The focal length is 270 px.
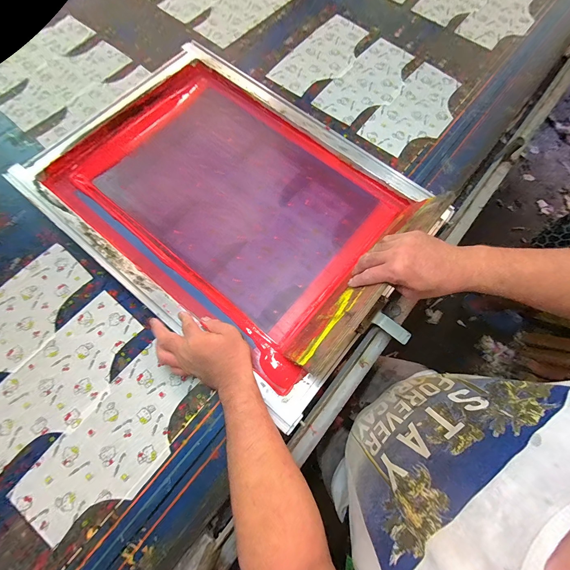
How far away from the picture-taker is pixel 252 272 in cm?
53.7

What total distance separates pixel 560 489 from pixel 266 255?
18.58 inches

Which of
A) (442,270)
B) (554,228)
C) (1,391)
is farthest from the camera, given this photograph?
(554,228)

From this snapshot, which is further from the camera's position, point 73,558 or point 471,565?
point 73,558

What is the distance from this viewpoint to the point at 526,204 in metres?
1.792

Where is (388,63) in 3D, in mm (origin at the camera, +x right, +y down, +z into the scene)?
(277, -588, 742)

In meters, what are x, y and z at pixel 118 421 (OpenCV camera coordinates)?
(-0.273, 0.226, 0.448)

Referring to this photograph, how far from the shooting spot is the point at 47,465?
16.89 inches

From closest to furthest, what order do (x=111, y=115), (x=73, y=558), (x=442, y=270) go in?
(x=442, y=270) < (x=73, y=558) < (x=111, y=115)

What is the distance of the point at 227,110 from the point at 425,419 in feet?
2.457

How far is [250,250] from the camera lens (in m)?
0.548

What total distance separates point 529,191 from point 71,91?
2474 mm

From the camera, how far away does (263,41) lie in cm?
77.1

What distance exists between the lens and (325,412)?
1.532ft

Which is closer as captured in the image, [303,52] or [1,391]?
[1,391]

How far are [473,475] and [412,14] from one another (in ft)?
3.791

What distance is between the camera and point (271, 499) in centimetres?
29.6

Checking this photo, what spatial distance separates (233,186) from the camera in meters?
0.605

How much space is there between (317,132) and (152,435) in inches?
26.76

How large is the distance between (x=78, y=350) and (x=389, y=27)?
1.127m

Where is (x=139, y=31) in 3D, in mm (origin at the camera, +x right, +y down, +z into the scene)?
(-400, -695, 779)

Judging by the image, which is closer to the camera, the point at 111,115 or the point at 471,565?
the point at 471,565

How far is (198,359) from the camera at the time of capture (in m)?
0.400
